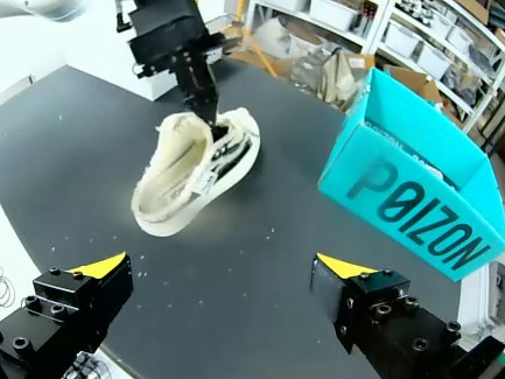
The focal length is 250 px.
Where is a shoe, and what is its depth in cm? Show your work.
Location: (174, 181)
Edges: (158, 127), (216, 196)
Size in pixels = √((216 - 158)² + (196 - 127)²) = 90 px
True size ≈ 12.7 cm
Distance = focal length × true size / size in pixels = 250 × 12.7 / 90 = 35.3 cm
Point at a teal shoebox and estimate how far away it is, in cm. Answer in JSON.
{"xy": [379, 146], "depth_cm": 28.5}
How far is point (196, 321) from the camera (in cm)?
25.8
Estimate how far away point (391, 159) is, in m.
0.283
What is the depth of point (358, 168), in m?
0.328
